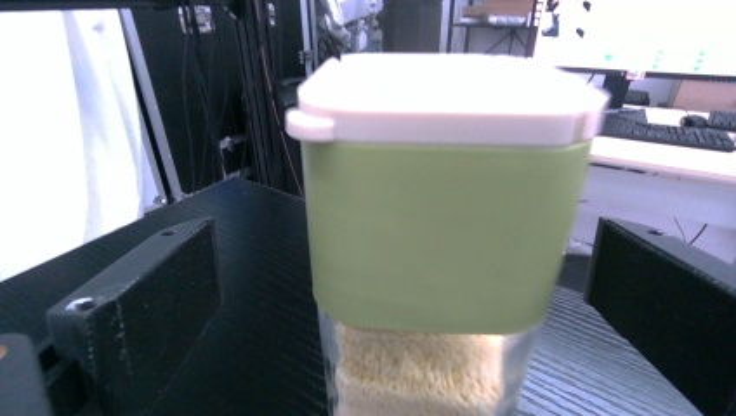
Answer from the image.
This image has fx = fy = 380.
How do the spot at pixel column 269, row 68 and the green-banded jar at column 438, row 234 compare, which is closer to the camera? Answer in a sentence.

It looks like the green-banded jar at column 438, row 234 is nearer.

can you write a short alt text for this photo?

a lidded container with a green band and pale grains inside stands on a dark surface between two black gripper jaws.

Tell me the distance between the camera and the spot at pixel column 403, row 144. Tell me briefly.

Maybe 0.07m.

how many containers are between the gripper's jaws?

there's one container between the jaws.

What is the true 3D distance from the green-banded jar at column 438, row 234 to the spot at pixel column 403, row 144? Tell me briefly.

Straight line: 0.02m.

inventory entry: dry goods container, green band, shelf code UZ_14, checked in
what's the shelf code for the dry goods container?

the shelf code is UZ_14.

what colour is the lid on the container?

white, slightly pinkish

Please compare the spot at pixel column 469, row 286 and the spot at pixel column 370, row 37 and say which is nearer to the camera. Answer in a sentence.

Pretty sure it's the spot at pixel column 469, row 286.

